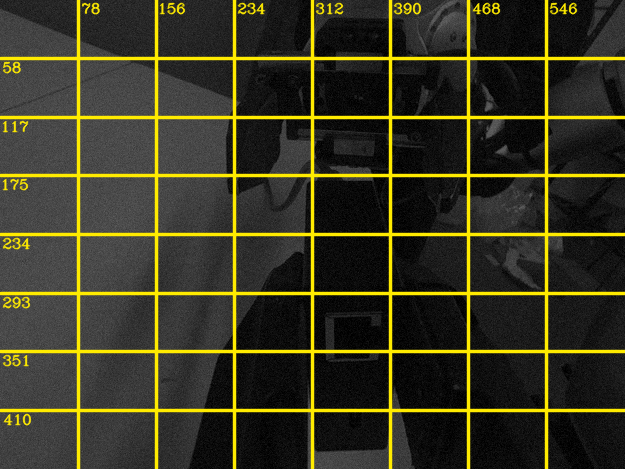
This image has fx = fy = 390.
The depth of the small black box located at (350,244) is 8 cm.
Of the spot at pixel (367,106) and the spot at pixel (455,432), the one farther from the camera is the spot at pixel (367,106).
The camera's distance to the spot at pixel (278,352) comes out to 6 cm.
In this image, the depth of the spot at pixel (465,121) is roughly 14 cm.
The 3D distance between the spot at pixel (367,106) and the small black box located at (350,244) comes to 11 cm.
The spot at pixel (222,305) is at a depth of 26 cm.
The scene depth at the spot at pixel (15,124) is 34 cm.
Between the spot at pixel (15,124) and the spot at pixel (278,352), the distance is 40 cm.
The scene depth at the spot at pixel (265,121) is 15 cm.
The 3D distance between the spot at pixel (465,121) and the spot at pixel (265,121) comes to 7 cm.
